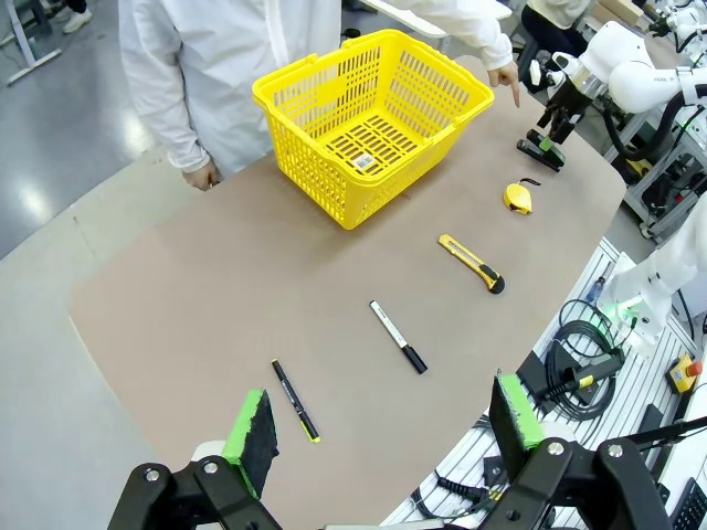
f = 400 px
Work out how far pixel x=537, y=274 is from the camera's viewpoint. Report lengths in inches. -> 28 inches
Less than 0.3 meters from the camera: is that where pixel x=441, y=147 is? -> no
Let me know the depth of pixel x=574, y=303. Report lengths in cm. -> 89 centimeters
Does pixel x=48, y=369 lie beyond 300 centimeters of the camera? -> no
